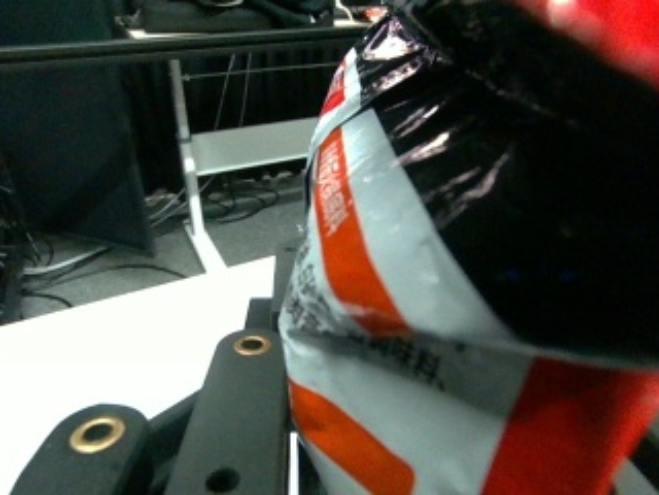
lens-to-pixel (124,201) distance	1.3 meters
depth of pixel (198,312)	0.3 meters
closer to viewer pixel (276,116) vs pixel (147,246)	pixel (147,246)
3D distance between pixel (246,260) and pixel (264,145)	0.4 meters
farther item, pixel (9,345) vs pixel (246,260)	pixel (246,260)
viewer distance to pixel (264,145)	1.6 meters
